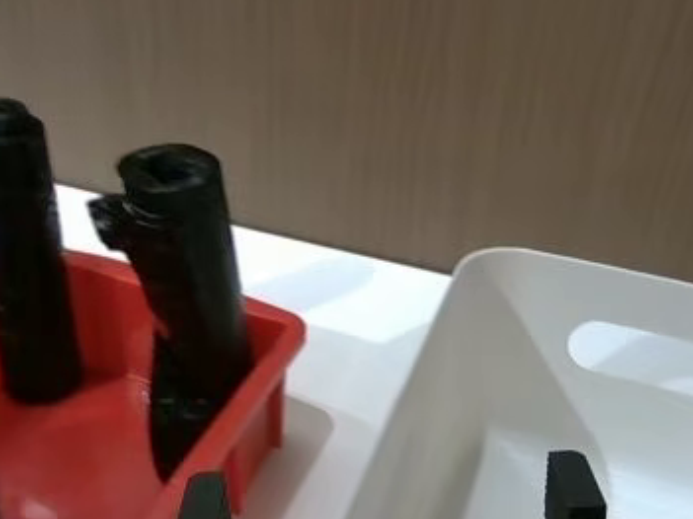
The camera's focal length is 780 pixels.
- the point at (x=338, y=6) camera distance: 495 millimeters.
- Euclidean the point at (x=58, y=318)–the point at (x=492, y=385): 227 millimeters.
- the point at (x=492, y=385) z-depth: 402 millimeters.
- the point at (x=186, y=302) range from camera: 332 millimeters.
- the point at (x=58, y=318) depth (from camera): 405 millimeters.
